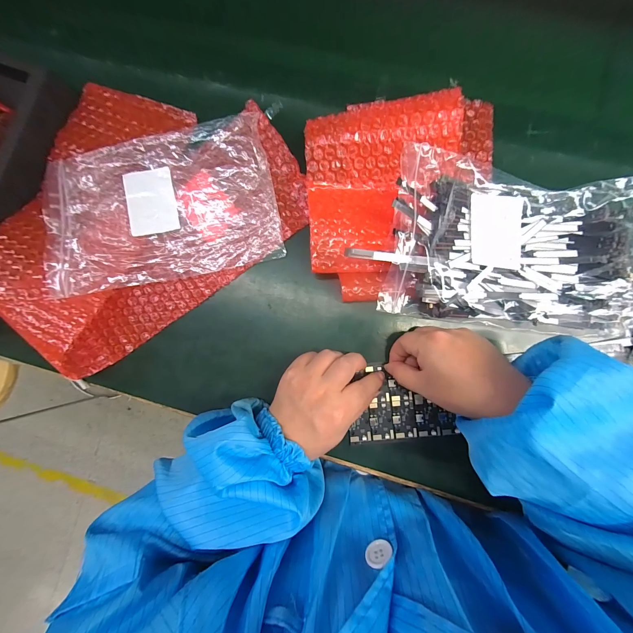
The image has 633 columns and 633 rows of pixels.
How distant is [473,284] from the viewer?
256mm

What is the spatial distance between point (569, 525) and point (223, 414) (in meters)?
0.273

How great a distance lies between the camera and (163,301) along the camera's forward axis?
29.5 cm

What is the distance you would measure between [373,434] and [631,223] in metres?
0.313

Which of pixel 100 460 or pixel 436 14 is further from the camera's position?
pixel 100 460

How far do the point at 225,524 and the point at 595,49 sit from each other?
565 millimetres

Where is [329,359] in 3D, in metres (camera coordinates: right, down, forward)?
(0.012, 0.039, 0.251)

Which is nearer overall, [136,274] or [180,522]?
[180,522]

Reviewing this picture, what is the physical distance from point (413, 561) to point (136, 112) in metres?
0.491

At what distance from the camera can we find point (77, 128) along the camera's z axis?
0.308 m

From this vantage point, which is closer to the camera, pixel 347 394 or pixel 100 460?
pixel 347 394

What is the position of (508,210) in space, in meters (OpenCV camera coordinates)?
(0.184, -0.102, 0.265)

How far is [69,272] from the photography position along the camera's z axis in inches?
10.85

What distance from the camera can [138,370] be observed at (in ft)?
0.984

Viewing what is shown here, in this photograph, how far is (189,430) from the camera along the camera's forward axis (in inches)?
8.96

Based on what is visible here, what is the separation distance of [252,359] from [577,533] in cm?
28.0

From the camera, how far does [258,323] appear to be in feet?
0.958

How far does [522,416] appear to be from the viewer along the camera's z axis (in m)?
0.163

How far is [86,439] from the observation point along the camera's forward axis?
41.17 inches

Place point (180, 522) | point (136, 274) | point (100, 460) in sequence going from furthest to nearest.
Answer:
point (100, 460), point (136, 274), point (180, 522)

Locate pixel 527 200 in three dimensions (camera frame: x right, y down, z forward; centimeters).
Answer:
(20.2, -11.1, 26.4)

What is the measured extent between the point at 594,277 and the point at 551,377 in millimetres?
169

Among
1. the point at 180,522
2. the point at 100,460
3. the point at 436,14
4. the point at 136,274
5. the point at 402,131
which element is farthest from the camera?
the point at 100,460
